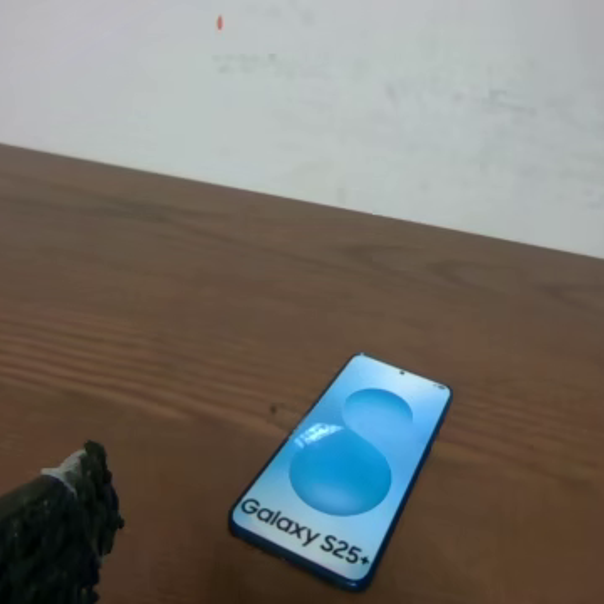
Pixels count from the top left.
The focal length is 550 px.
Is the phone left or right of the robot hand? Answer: It's left for the phone.
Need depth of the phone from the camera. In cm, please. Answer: Somewhere near 27 centimetres.
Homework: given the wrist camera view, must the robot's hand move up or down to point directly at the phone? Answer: Go down.
